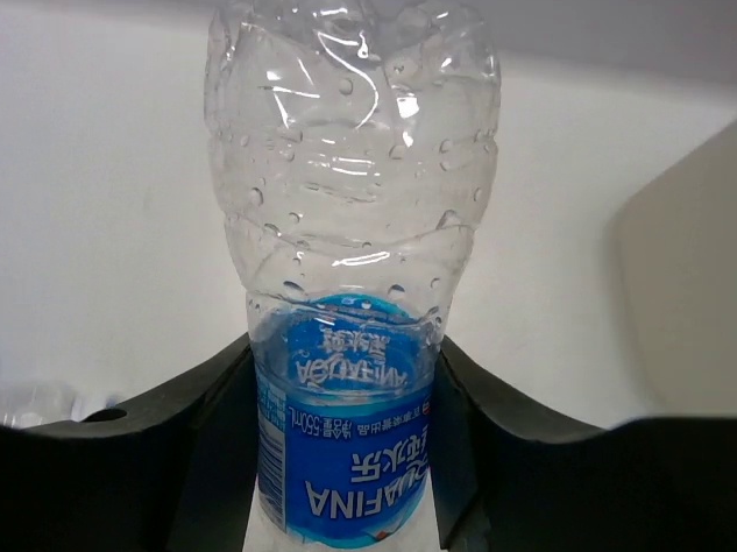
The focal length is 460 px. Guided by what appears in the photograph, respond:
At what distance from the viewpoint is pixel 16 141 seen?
371 millimetres

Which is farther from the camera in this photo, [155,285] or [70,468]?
[155,285]

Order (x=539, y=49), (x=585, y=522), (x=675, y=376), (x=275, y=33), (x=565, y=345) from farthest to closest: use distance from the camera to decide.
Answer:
1. (x=539, y=49)
2. (x=565, y=345)
3. (x=675, y=376)
4. (x=275, y=33)
5. (x=585, y=522)

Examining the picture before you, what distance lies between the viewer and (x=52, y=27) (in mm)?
383

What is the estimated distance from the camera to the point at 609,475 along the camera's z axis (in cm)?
3.1

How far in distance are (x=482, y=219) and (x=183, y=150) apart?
0.800ft

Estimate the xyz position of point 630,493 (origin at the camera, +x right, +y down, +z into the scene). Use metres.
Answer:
(0.019, 0.016, 0.032)

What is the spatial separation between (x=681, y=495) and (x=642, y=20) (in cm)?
39.6

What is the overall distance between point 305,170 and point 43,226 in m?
0.327

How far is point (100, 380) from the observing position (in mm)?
343

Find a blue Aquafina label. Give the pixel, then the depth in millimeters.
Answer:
(344, 461), 98 millimeters

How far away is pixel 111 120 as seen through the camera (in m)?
0.371

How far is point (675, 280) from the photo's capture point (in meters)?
0.276

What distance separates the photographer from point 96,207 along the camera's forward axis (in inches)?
14.24

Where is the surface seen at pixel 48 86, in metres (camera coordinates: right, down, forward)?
(-0.266, -0.158, 0.377)

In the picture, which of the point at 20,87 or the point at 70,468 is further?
the point at 20,87

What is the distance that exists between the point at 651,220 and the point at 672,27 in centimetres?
14.9

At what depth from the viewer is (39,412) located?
0.341 meters
